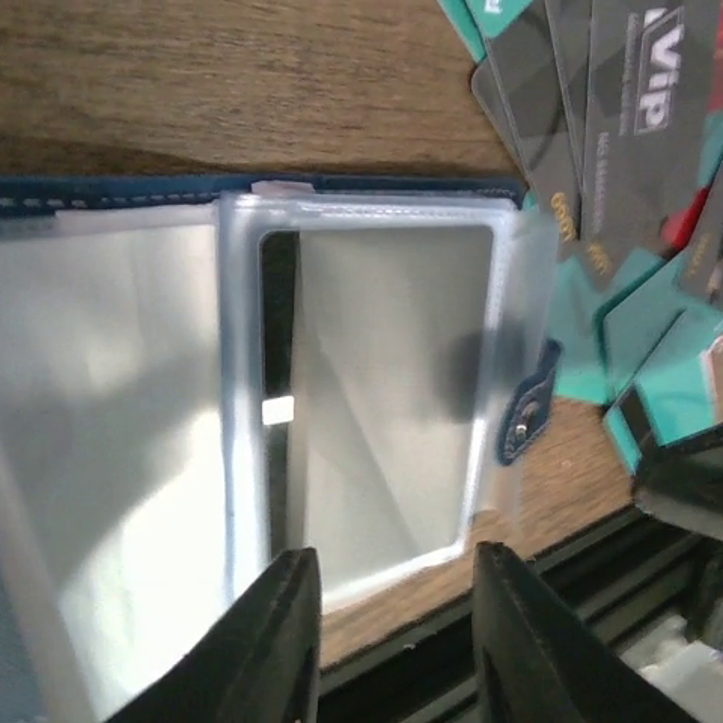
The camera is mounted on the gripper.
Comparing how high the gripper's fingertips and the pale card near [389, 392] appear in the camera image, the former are lower.
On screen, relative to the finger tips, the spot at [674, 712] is lower.
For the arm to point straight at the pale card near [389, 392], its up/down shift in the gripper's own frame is 11 mm up.
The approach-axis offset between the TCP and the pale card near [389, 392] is 46 mm.
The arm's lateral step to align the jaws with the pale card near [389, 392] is 2 mm to the left.
